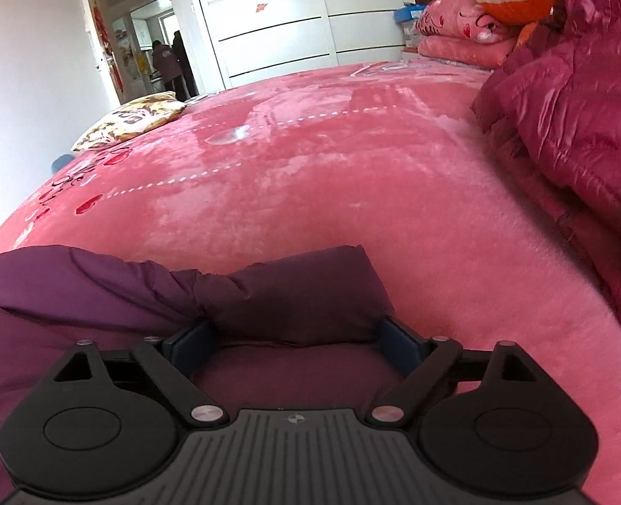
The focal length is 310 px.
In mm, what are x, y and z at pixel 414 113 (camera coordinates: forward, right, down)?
(387, 145, -198)

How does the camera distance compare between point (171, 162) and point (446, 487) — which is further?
point (171, 162)

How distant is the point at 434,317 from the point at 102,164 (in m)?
0.723

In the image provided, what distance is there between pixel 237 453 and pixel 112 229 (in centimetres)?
32.2

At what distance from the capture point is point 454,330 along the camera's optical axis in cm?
13.2

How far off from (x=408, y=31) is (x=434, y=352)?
1.996 metres

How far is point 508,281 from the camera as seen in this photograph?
0.485ft

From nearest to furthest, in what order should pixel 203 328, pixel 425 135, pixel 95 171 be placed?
pixel 203 328, pixel 425 135, pixel 95 171

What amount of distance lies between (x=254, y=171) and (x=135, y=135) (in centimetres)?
61.3

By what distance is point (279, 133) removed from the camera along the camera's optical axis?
0.401m

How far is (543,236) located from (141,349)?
233mm

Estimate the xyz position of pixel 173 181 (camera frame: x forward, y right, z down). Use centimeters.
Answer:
(34.6, -16.8, -8.7)

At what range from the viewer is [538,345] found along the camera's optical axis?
11.5 centimetres

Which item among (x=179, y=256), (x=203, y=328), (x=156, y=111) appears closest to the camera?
(x=203, y=328)

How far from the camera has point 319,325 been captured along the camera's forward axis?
132 millimetres

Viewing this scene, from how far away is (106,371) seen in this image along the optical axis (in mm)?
65

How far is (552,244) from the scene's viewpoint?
0.160 metres

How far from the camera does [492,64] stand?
63.8 centimetres

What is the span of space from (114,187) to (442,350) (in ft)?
1.606

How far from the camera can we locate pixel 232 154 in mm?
371

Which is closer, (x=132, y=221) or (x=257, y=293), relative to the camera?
(x=257, y=293)

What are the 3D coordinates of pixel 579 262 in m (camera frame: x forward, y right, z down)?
(0.145, 0.176, 0.005)

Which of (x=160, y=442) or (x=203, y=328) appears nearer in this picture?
(x=160, y=442)
